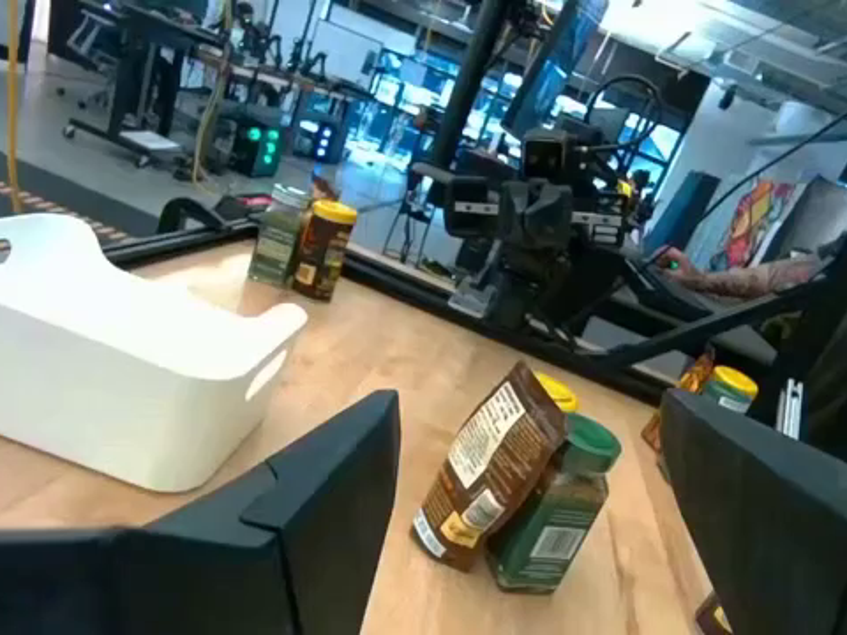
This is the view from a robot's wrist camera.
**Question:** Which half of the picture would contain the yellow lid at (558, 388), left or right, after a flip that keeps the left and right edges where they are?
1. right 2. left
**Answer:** 1. right

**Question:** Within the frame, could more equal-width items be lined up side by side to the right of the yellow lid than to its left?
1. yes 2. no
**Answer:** 2. no

